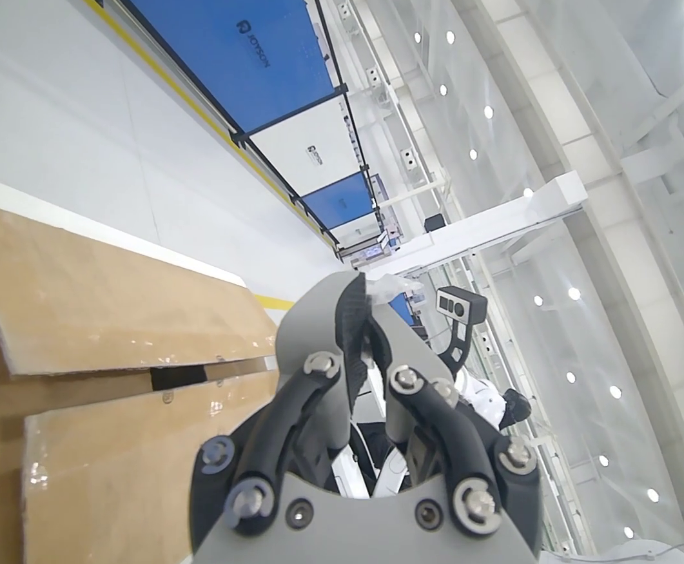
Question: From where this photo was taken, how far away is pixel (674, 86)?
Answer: 3.235 m

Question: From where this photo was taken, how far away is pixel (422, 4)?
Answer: 6.133 m

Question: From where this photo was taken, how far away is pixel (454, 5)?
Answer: 5.549 m

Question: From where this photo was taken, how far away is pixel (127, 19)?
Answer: 1.833 m

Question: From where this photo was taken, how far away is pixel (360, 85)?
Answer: 6.490 m

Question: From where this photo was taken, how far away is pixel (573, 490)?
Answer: 5.721 m

